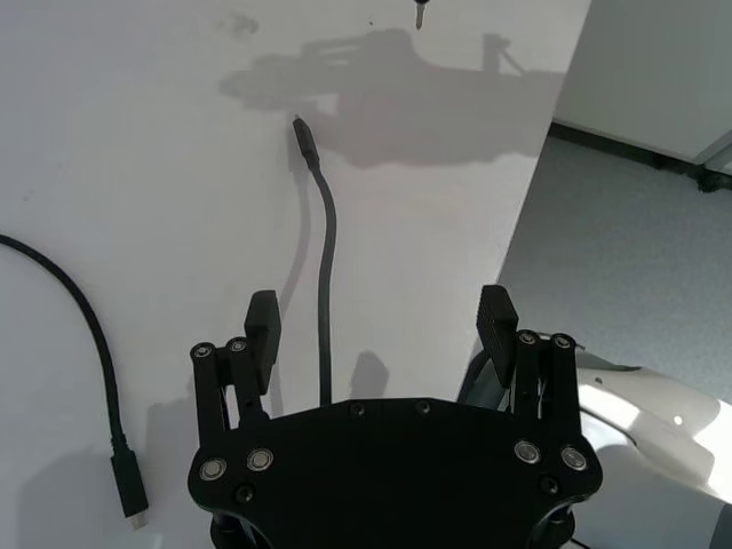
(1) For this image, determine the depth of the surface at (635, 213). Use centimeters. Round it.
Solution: About 125 centimeters
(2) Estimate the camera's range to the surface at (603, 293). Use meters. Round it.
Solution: About 1.14 meters
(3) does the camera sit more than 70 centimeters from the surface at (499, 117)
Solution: No
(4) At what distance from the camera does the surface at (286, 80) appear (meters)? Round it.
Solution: About 0.30 meters
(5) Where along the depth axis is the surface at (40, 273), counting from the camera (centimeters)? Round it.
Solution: About 24 centimeters
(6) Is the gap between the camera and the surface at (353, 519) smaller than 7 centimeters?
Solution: No
